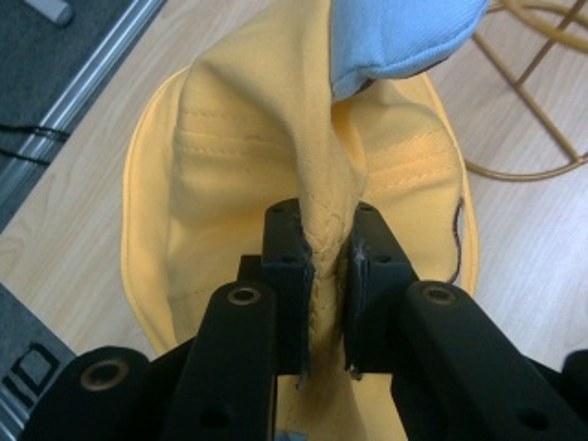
Please tell me the depth of pixel <357, 300> as seen from the camera. 82 millimeters
Pixel <199, 158> or pixel <33, 89>: which one is farther away from the camera? pixel <33, 89>
Pixel <237, 307> and pixel <498, 22>: which is further from the camera? pixel <498, 22>
